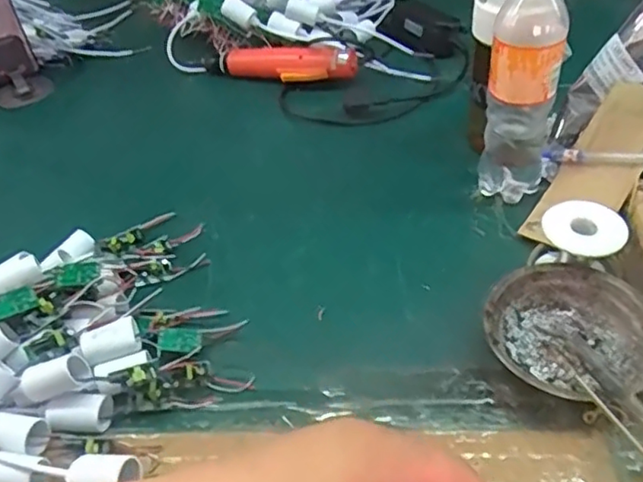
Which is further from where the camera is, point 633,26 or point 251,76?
point 251,76

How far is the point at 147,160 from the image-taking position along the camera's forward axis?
3.460 feet

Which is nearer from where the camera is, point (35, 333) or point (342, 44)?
point (35, 333)

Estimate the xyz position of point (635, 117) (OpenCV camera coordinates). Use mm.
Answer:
(296, -117, 570)

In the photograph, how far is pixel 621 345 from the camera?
47.7cm

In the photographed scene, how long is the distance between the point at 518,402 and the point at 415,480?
0.784 ft

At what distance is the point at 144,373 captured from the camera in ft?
1.568

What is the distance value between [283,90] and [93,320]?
16.52 inches

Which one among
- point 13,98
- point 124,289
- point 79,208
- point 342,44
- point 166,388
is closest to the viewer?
point 166,388

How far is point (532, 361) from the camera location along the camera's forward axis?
1.518 ft

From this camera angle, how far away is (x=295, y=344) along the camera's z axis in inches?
20.87

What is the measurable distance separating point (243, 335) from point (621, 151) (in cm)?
38.8

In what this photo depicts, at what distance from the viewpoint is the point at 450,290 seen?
21.40 inches

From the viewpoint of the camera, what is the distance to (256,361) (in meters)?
0.518

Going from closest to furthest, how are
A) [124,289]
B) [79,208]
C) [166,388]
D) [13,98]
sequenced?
1. [166,388]
2. [124,289]
3. [13,98]
4. [79,208]

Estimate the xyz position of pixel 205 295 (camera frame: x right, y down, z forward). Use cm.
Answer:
(-10.9, 5.1, 56.8)

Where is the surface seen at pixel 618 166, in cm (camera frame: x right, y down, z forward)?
(27.3, -6.8, 55.4)

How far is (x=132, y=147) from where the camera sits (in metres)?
1.010

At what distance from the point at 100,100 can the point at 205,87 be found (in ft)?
0.642

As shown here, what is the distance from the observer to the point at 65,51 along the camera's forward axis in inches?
36.52

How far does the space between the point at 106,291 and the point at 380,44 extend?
1.715 ft

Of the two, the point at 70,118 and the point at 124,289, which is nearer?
the point at 124,289

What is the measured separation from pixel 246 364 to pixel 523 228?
0.293 m
